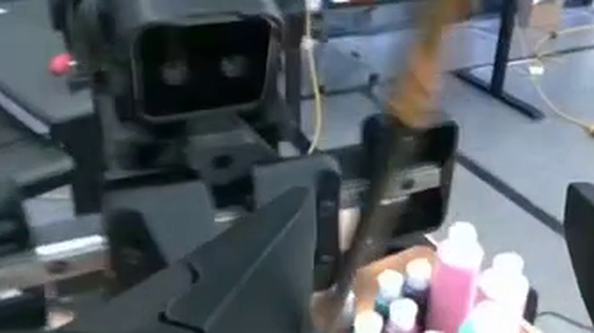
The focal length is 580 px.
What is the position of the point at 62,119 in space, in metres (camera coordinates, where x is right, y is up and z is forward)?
(-0.335, 0.072, 0.899)

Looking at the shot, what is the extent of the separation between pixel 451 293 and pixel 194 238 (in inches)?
19.85

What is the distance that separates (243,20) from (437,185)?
0.111 meters

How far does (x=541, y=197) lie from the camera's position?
2416 millimetres

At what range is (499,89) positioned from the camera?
3.273 metres

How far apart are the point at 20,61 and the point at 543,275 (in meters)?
1.768

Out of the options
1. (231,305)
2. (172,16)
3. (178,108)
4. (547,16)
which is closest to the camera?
(231,305)

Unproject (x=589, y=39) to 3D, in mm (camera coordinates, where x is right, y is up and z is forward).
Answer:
(2326, 999, 4190)

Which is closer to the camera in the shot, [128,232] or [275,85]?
[128,232]

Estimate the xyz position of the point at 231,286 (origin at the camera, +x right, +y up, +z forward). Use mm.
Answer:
(-7, -14, 70)

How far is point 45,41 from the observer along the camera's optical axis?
115.6 centimetres

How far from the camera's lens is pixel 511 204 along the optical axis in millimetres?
2393

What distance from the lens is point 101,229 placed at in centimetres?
20.1

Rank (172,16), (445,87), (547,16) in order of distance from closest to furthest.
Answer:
(172,16) → (445,87) → (547,16)

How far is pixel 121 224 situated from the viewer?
177mm

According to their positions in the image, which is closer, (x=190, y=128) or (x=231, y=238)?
(x=231, y=238)

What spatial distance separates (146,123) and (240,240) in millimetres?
122

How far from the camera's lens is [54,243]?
0.195 m

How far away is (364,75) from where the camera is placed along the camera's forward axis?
350.9cm

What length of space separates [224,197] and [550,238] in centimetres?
225.5

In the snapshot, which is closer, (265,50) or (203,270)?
(203,270)

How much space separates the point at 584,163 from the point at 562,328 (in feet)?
3.763

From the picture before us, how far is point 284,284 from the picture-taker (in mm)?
87
